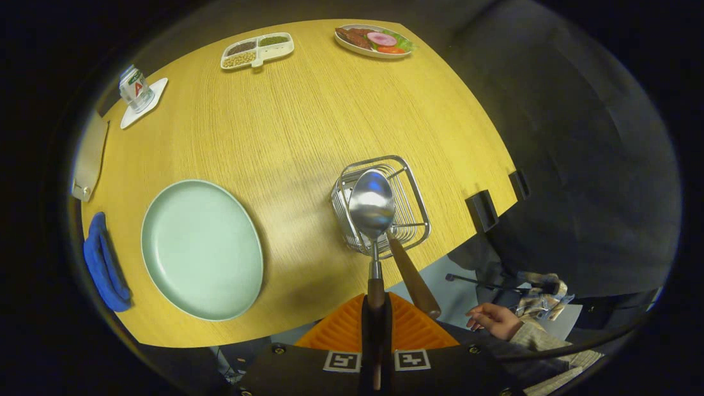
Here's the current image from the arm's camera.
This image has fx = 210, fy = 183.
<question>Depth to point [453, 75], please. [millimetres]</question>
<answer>Somewhere near 445 mm.</answer>
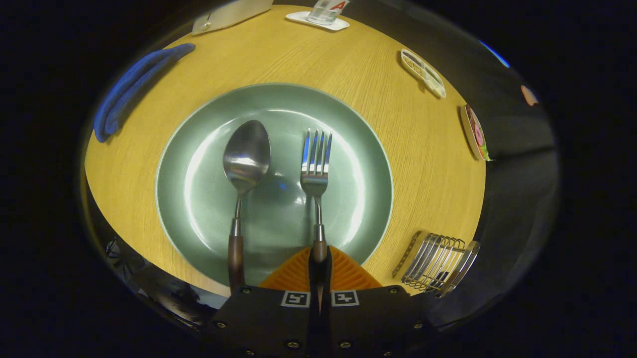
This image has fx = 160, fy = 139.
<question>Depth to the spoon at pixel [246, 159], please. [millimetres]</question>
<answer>Somewhere near 105 mm.</answer>
